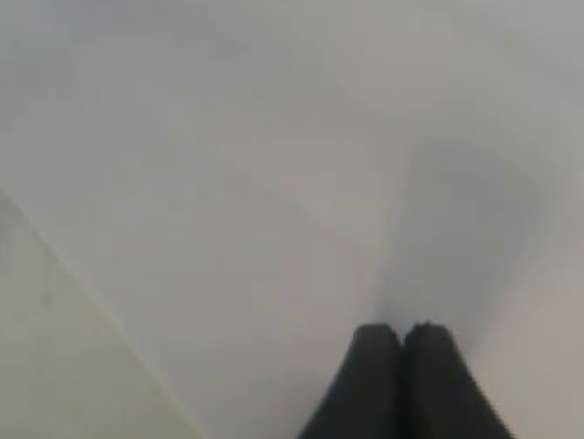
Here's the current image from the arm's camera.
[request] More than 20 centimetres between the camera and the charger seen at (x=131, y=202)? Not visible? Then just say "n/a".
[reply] n/a
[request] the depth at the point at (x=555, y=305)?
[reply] around 14.2 centimetres
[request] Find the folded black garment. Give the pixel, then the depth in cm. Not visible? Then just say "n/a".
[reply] n/a
